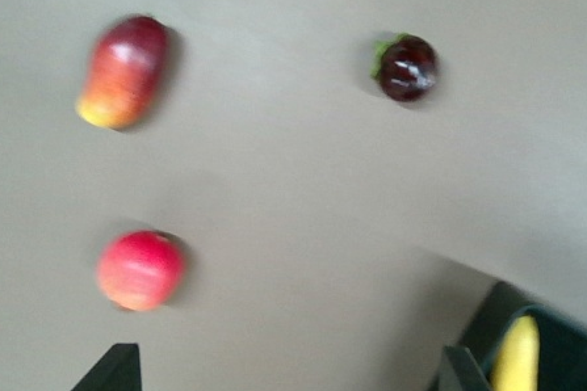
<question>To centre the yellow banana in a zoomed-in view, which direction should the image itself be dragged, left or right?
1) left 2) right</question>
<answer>1) left</answer>
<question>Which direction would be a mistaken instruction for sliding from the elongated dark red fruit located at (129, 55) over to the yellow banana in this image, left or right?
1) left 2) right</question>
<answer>1) left</answer>
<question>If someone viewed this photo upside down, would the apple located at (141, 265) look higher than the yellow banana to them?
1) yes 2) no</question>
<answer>2) no</answer>
